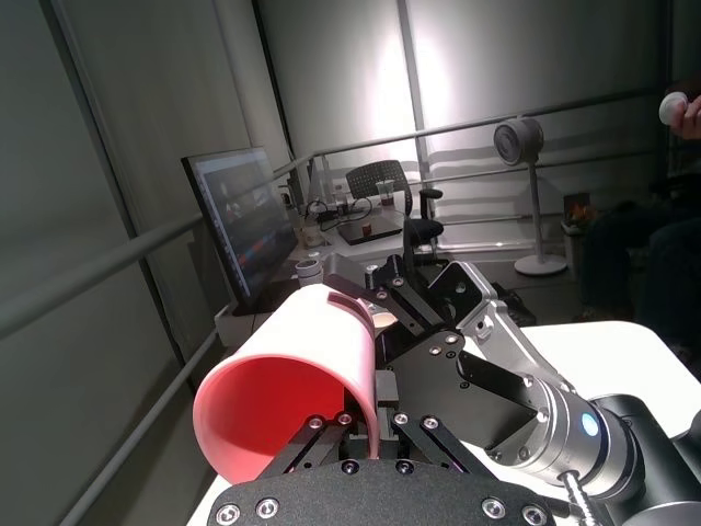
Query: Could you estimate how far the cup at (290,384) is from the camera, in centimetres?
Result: 21.6 centimetres
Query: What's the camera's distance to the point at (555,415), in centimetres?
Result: 23.7 centimetres
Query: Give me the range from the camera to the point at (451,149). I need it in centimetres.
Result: 305.9 centimetres
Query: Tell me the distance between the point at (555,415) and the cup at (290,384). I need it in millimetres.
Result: 148 millimetres
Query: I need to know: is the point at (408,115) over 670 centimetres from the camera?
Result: No
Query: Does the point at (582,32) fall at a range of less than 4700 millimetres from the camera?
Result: Yes
